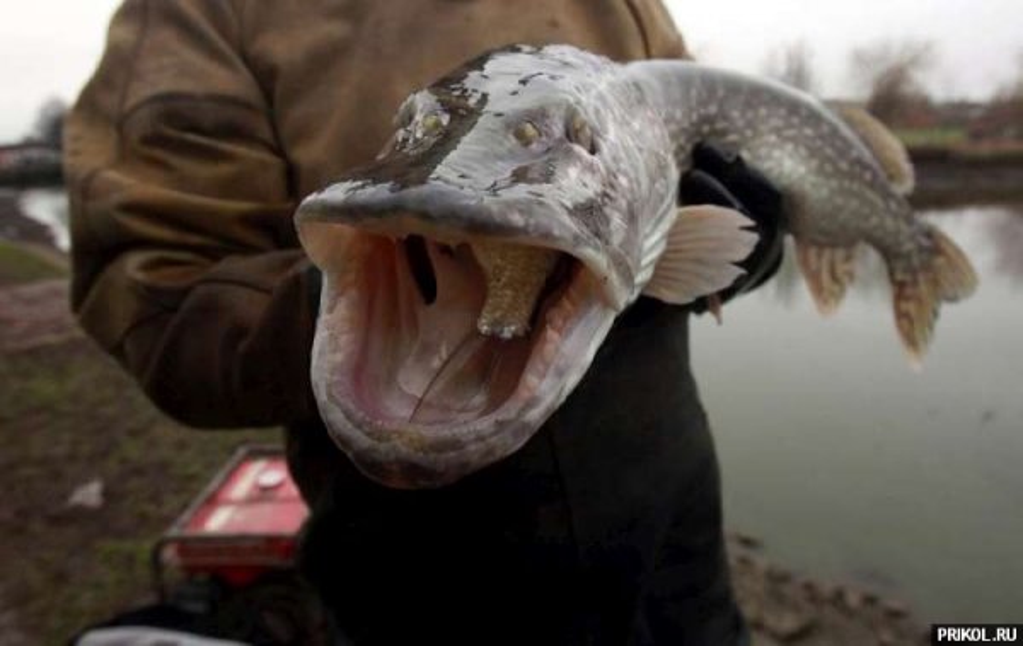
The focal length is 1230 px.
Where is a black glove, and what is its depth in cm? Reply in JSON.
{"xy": [745, 200], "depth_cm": 94.0}
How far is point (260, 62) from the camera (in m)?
0.856
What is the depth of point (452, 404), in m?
0.625
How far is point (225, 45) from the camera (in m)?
0.846
